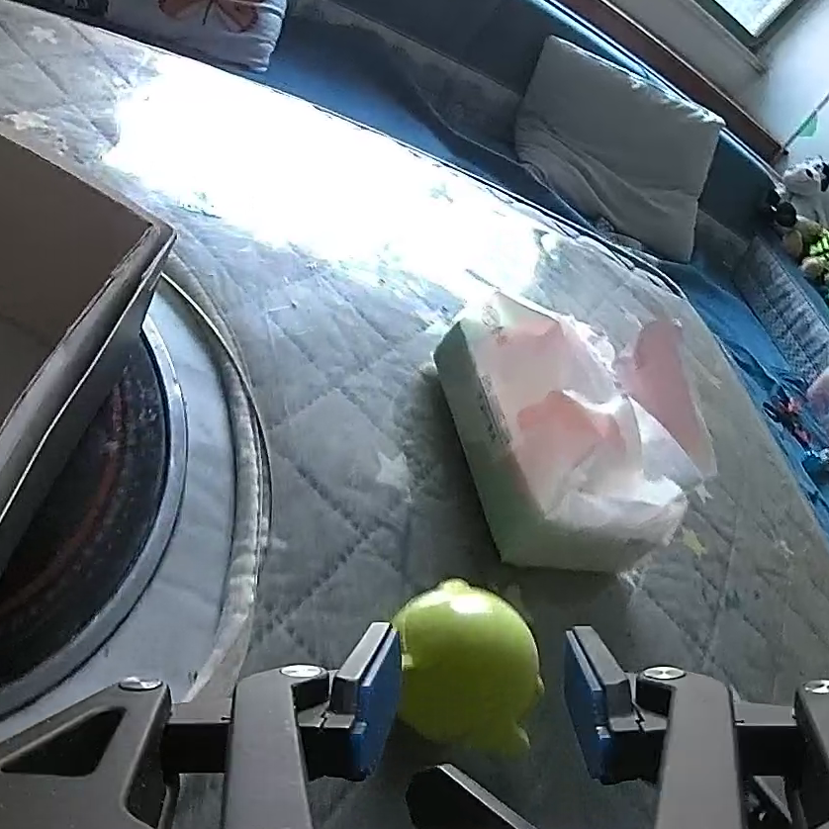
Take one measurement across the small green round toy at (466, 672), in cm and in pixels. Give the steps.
Real size ≈ 5.2 cm
Edge pixels: (461, 580), (471, 750)
Size in the image = sqrt((471 - 461)^2 + (750 - 580)^2) = 170 px
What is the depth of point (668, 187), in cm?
184.4
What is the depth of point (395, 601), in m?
0.26
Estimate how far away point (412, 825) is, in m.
0.20
